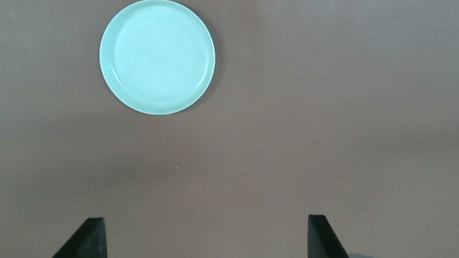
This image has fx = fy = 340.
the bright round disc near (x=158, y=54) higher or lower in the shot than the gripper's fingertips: higher
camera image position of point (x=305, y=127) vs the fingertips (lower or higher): higher
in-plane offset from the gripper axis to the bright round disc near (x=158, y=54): left by 4.3 inches and up by 3.6 inches
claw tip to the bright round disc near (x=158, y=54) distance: 16.9 inches
